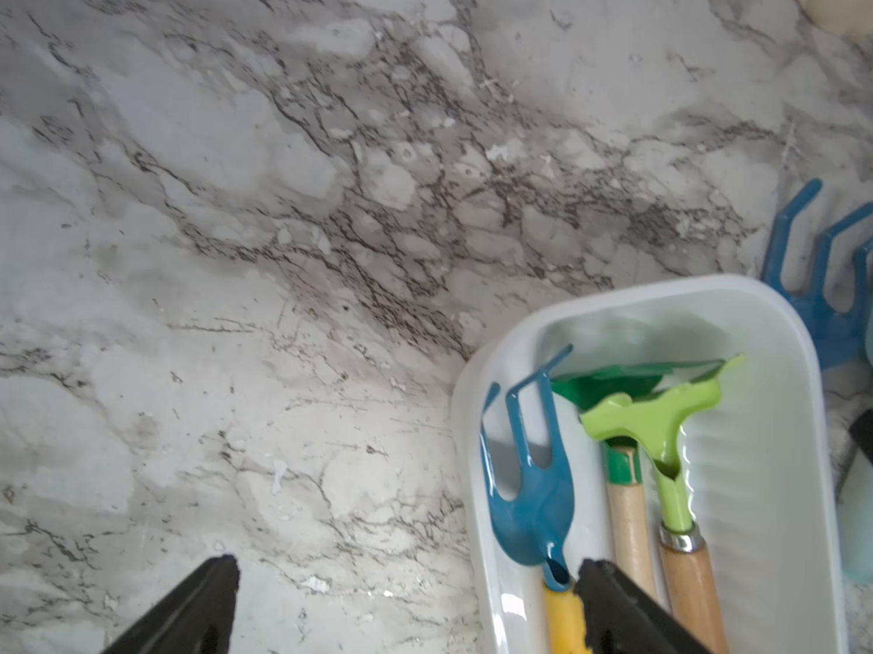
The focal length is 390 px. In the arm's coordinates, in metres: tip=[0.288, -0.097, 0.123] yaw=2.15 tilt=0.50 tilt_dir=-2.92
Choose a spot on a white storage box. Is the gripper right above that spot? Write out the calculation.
White storage box: at (787, 484)
Going straight down, the gripper lands at: (364, 457)
Offset right in the image ≈ 0.200 m
Offset up in the image ≈ -0.009 m
Image right, in the arm's axes = (cos(yaw), sin(yaw)) = (cos(2.15), sin(2.15)) = (-0.547, 0.837)
Image up, in the arm's axes = (-sin(yaw), cos(yaw)) = (-0.837, -0.547)
Move = offset right × image right + offset up × image up = 0.200 × (-0.547, 0.837) + (-0.009) × (-0.837, -0.547) = (-0.102, 0.172) m
Target = tip + move = (0.288, -0.097) + (-0.102, 0.172) = (0.186, 0.075) m
Length of the move = √((-0.102)² + 0.172²) = 0.200 m
Lined up (within 0.02 m)? 0.200 ≥ 0.02, so no
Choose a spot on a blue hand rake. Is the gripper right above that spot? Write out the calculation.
Blue hand rake: at (531, 503)
Going straight down, the gripper lands at: (364, 457)
Offset right in the image ≈ 0.079 m
Offset up in the image ≈ -0.018 m
Image right, in the arm's axes = (cos(yaw), sin(yaw)) = (cos(2.15), sin(2.15)) = (-0.547, 0.837)
Image up, in the arm's axes = (-sin(yaw), cos(yaw)) = (-0.837, -0.547)
Move = offset right × image right + offset up × image up = 0.079 × (-0.547, 0.837) + (-0.018) × (-0.837, -0.547) = (-0.028, 0.076) m
Target = tip + move = (0.288, -0.097) + (-0.028, 0.076) = (0.260, -0.021) m
Length of the move = √((-0.028)² + 0.076²) = 0.081 m
Lined up (within 0.02 m)? 0.081 ≥ 0.02, so no
